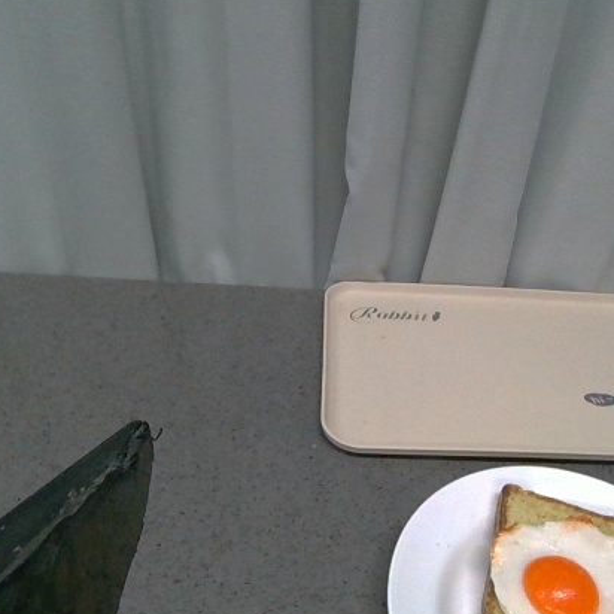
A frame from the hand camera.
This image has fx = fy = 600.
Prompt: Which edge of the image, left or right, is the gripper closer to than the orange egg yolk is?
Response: Left.

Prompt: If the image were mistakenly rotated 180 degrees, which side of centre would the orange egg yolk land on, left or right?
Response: Left.

